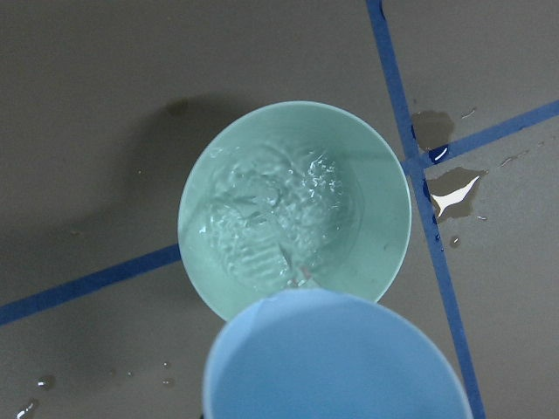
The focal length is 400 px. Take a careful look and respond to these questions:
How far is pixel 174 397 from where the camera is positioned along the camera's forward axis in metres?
0.243

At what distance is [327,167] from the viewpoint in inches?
9.34

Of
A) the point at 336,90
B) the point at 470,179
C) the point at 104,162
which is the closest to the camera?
the point at 104,162

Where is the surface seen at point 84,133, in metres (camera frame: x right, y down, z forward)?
(-0.105, -0.040, 0.216)

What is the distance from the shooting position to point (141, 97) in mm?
220

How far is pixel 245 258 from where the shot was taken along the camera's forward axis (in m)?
0.238

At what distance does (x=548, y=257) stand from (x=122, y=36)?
318 millimetres

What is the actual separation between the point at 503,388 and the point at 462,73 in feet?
0.754

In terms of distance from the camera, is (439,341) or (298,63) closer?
(298,63)

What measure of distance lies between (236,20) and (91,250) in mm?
152

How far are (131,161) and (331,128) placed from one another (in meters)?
0.111

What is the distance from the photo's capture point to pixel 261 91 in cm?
23.3

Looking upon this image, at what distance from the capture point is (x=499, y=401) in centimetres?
29.9

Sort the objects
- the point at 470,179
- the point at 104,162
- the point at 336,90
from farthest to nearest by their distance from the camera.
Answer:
the point at 470,179 > the point at 336,90 > the point at 104,162

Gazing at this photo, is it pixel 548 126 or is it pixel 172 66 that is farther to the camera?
pixel 548 126

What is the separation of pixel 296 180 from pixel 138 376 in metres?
0.149

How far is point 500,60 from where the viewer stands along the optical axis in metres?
0.265

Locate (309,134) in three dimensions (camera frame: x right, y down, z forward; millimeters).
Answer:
(16, -40, 219)

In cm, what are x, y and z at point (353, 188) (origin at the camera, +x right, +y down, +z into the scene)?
(4.3, -1.1, 23.7)

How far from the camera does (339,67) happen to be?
242 mm

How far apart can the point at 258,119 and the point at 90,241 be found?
116 mm

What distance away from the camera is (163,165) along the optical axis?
0.226m
